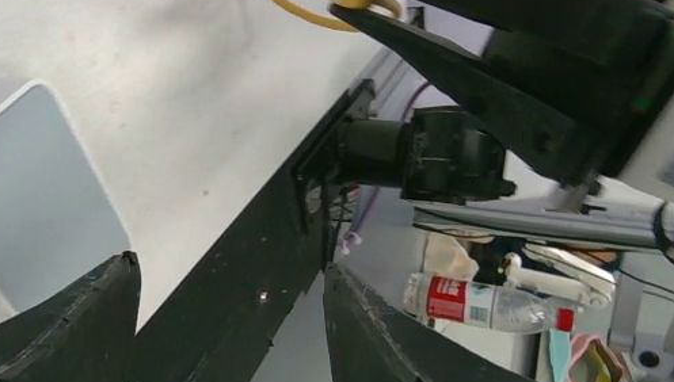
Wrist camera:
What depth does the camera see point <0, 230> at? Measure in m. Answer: 0.201 m.
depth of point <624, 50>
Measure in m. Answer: 0.203 m.
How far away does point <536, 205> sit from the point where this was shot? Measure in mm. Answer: 870 mm.
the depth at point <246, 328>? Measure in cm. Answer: 43.7 cm.
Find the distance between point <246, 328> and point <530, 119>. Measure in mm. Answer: 284 mm.
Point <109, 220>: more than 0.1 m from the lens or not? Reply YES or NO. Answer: YES.
